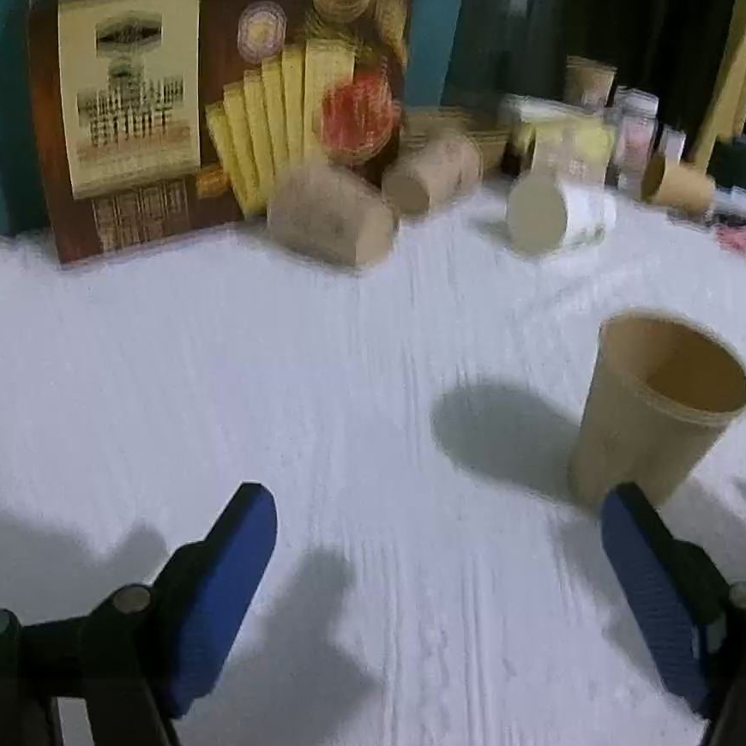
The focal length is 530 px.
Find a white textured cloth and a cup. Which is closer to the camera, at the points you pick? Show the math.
White textured cloth: at (435, 696), depth ≈ 16.1 cm
Cup: at (325, 213), depth ≈ 36.8 cm
Compare the depths: 16.1 < 36.8
Closer to the camera: white textured cloth
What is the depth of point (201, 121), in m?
0.358
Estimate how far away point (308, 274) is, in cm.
38.1
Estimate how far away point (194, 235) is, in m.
0.409
